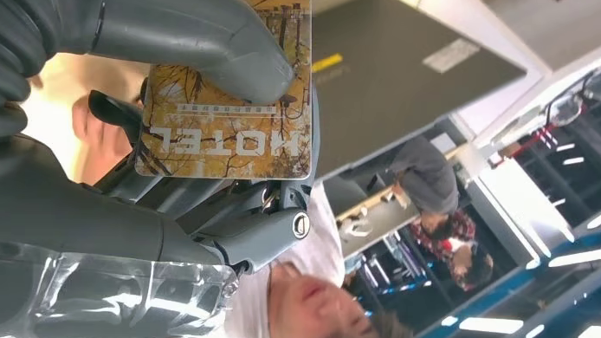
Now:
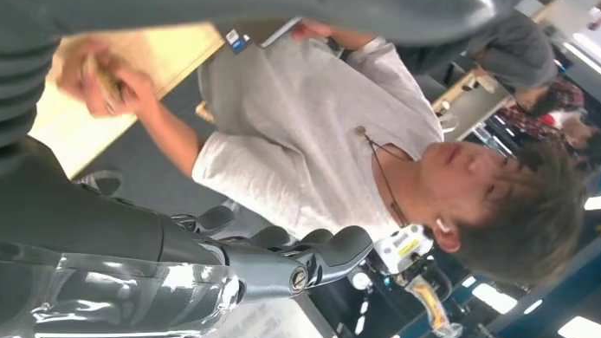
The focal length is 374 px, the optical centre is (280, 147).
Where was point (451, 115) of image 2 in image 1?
[367, 221]
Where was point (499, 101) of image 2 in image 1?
[409, 217]
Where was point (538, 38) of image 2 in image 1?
[447, 173]
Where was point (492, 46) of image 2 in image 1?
[411, 169]
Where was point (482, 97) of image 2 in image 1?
[396, 210]
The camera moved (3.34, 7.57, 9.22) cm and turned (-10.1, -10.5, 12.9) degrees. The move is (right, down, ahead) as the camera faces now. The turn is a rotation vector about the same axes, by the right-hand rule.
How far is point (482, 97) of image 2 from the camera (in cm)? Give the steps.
Same point in image 1: (396, 210)
Lens distortion: small
With the camera's turn undone = (396, 210) rotated by (10.1, 10.5, -12.9) degrees = (480, 109)
Parallax in y = 109 - 97 = 12 px
Pixels from centre = 109 - 147 = -38 px
Depth = (focal length * move down - pixels from centre * move ahead) / parallax = (374 * 7.57 - (-38) * 9.22) / 12 = (2831.18 - (-350.36)) / 12 = 3181.54 / 12 = 265.1 cm
